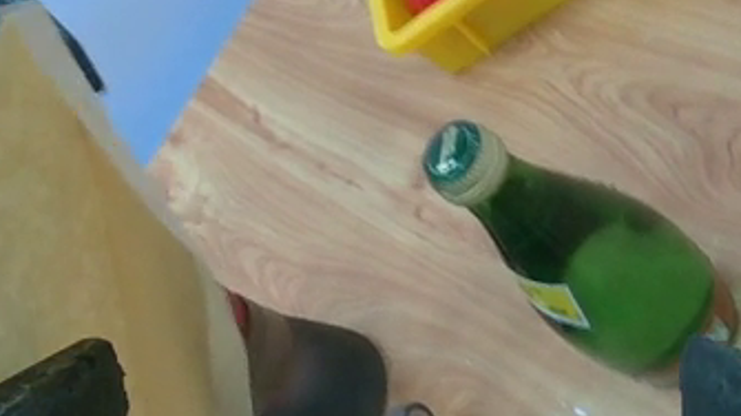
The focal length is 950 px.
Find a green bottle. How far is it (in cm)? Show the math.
Pixel: (618, 279)
Opposite edges: (534, 305), (615, 192)
Size in the image = √((615 − 534)² + (305 − 192)²) = 139 px
Real size ≈ 5.5 cm
Depth = focal length × real size ÷ size in the image = 950 × 5.5 ÷ 139 = 37.6 cm
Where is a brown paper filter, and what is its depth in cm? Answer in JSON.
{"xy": [71, 264], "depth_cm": 16.0}
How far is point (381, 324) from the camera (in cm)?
58.6
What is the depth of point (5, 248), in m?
0.151
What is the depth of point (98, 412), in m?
0.138
